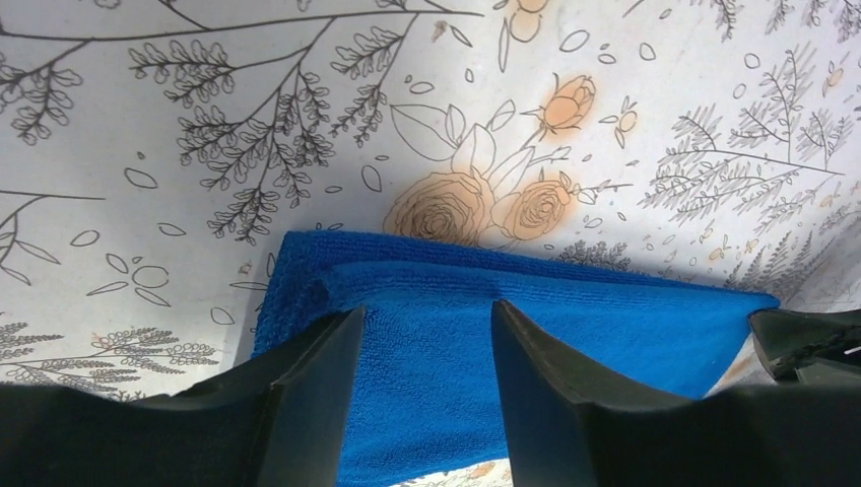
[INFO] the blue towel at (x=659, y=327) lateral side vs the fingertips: Right.
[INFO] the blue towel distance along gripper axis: 4.1 cm.
